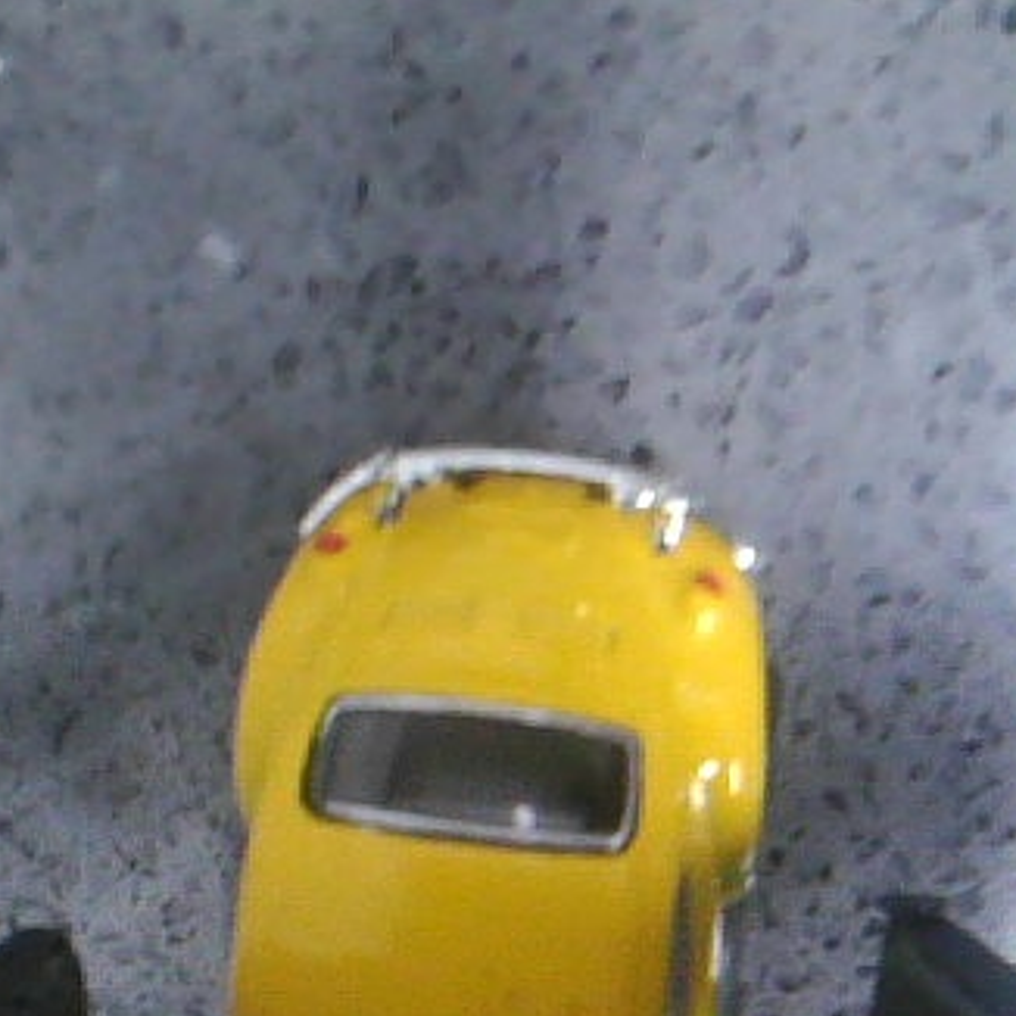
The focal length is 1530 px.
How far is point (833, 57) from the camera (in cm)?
12.7
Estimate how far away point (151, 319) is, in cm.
14.2
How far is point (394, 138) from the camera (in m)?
0.14
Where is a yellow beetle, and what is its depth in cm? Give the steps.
Location: (500, 749)
Edge pixels: (233, 956), (715, 985)
Size in the image = √((715 − 233)² + (985 − 956)²) = 483 px
Actual size ≈ 3.7 cm
Depth = focal length × actual size / size in the image = 1530 × 3.7 / 483 = 11.7 cm
